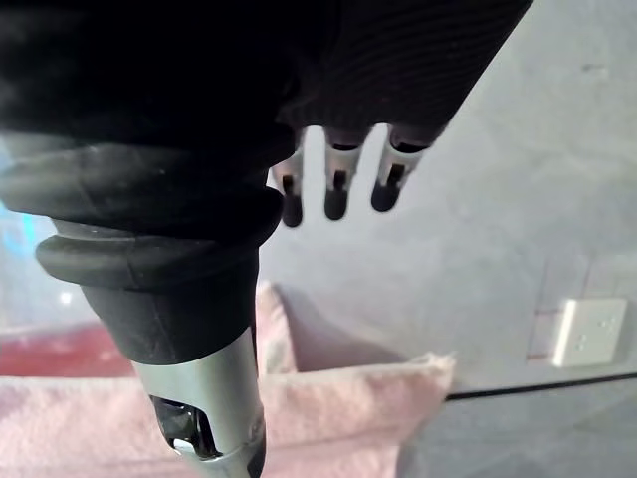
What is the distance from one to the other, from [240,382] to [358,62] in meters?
0.08

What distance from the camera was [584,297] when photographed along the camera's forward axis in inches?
15.13

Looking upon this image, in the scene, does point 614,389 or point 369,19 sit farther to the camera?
point 614,389

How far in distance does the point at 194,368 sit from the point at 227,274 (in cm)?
2.6

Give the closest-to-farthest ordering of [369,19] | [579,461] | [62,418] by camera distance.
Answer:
[369,19] < [62,418] < [579,461]

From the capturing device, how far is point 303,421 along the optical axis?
265 millimetres

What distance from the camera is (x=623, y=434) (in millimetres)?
460

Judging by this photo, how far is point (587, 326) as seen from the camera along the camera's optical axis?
15.48 inches

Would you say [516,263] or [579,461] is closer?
[516,263]

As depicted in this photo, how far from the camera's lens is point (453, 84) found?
0.233 ft

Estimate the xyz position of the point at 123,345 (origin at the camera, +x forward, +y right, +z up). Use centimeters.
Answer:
(6.7, -4.2, -2.1)

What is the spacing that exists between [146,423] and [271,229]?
0.835 ft

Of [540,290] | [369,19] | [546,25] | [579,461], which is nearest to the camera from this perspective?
[369,19]

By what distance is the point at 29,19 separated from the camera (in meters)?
0.04

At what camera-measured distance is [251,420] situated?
0.09 m

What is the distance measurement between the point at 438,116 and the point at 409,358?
0.33 m

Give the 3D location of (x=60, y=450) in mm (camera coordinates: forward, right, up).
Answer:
(226, -192, -153)

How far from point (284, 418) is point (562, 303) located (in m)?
0.37

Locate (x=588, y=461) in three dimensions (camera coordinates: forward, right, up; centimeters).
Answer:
(45.6, 43.3, -32.8)

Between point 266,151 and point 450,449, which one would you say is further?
point 450,449

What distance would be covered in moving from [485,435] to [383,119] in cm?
47.7

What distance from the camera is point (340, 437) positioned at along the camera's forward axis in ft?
0.93

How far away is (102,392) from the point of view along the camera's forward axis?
238 millimetres
